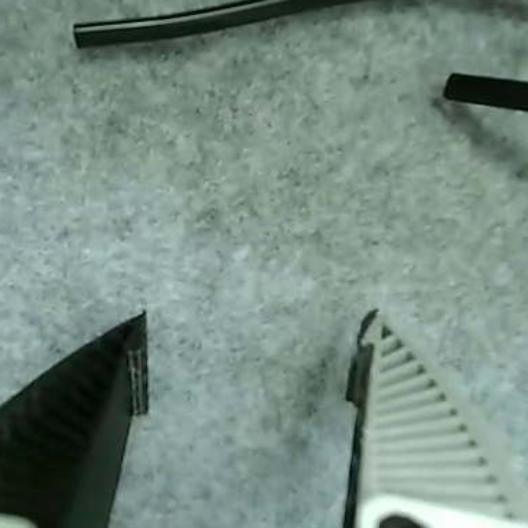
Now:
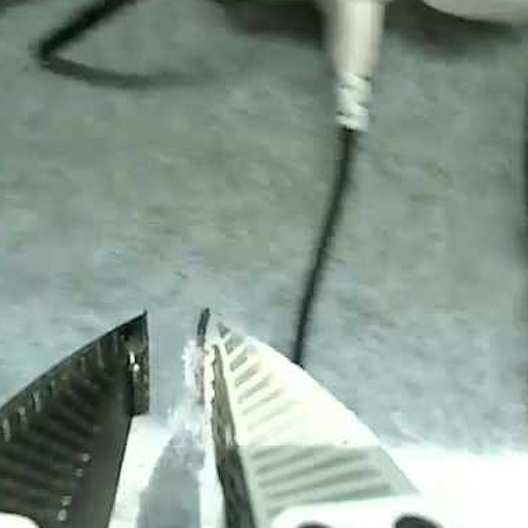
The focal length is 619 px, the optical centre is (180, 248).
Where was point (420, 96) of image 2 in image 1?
out of view
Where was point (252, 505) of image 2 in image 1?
on the gripper
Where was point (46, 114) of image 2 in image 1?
[402, 169]
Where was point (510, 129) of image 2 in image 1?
out of view
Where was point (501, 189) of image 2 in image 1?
out of view
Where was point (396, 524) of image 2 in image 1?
on the gripper
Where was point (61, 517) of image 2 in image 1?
on the gripper
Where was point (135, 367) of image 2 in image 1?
on the gripper
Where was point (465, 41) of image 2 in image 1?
out of view
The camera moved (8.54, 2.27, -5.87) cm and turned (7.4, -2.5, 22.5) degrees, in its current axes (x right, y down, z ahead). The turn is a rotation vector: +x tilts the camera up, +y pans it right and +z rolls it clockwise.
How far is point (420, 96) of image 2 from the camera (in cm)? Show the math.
Same point in image 1: out of view, so can't triangulate
Depth by eye ≈ 20.1 cm
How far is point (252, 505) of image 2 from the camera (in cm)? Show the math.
Same point in image 1: it moves with the camera, so can't triangulate
Depth by eye ≈ 8.2 cm
